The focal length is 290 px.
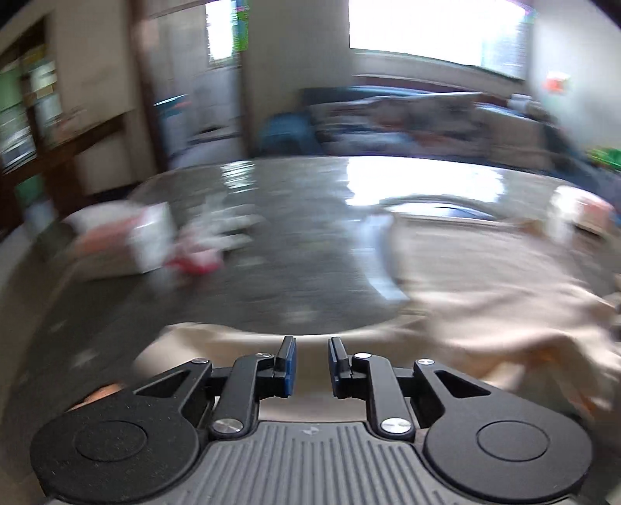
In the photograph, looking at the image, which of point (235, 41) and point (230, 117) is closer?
point (235, 41)

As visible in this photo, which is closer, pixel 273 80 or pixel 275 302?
pixel 275 302

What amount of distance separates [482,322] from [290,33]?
2.025 metres

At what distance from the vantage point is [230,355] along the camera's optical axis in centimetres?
21.9

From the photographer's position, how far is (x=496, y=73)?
2004mm

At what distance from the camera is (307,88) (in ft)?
5.302

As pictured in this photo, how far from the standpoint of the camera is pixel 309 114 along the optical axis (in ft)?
5.296

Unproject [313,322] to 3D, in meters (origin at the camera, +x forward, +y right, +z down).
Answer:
(0.264, 0.000, 0.045)

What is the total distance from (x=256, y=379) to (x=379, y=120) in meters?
1.872

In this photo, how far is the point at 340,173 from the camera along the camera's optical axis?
1.737 feet

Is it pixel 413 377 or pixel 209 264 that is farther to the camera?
pixel 209 264

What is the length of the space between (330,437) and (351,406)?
156 millimetres

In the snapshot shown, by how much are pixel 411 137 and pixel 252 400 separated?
1.944m

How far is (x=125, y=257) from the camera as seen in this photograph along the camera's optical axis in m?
0.300

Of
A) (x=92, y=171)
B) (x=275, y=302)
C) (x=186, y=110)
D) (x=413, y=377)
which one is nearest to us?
(x=413, y=377)

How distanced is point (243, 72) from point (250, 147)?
568mm

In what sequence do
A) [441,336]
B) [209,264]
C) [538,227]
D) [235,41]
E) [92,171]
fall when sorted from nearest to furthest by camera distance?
[441,336] → [209,264] → [538,227] → [235,41] → [92,171]

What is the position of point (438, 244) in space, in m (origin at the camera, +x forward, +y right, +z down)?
(0.349, 0.164, -0.037)

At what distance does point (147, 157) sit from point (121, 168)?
0.235m

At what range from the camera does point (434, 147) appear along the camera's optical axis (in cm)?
164.5

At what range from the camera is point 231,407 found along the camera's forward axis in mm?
69

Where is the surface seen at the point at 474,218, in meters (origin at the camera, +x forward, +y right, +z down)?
(0.401, 0.256, -0.086)

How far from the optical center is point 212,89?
10.960 ft
